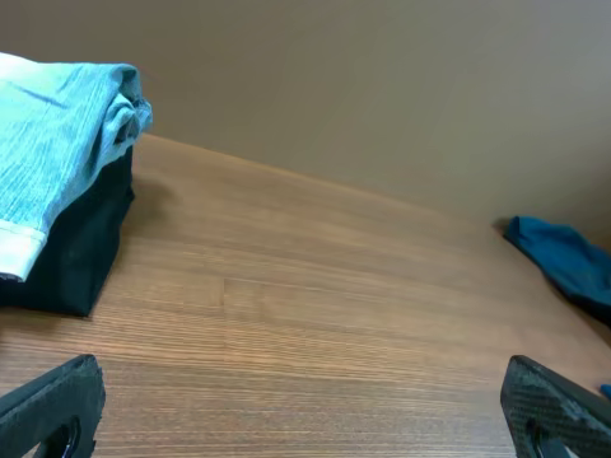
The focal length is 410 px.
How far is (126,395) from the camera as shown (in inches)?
10.25

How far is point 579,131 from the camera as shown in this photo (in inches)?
27.60

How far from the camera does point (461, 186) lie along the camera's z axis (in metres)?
0.730

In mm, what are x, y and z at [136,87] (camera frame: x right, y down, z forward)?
(-163, -137, 398)

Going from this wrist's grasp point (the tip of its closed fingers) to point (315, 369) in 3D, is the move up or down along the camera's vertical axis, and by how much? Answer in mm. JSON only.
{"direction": "down", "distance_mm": 81}

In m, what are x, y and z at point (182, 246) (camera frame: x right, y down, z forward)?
(-0.120, 0.017, 0.404)

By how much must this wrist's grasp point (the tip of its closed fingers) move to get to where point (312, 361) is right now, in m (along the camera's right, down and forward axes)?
(0.007, 0.076, 0.247)

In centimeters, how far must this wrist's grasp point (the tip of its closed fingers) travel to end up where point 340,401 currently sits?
24.7

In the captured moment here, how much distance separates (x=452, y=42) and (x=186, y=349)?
1.730ft

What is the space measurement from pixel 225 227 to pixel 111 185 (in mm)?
132

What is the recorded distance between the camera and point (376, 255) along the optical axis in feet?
1.756

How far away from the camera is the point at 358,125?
62.6cm

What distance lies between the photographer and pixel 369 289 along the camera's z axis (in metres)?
0.464

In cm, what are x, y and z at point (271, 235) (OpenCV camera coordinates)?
(-3.9, 0.8, 47.9)

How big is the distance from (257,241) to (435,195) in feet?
1.311

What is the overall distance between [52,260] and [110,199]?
0.084 m

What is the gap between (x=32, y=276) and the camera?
0.272 m

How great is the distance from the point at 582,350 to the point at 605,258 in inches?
14.89

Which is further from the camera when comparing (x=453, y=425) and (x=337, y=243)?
(x=337, y=243)

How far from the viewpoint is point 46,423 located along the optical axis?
2.95 inches

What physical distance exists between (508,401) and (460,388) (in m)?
0.326

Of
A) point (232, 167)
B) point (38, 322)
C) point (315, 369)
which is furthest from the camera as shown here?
point (232, 167)

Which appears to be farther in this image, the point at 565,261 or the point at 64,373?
the point at 565,261

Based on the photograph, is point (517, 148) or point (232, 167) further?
point (517, 148)

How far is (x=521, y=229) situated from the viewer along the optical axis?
773 millimetres

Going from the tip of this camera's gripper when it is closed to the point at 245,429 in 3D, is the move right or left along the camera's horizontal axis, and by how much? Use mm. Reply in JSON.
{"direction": "left", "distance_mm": 39}

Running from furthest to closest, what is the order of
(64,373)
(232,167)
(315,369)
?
(232,167) > (315,369) > (64,373)
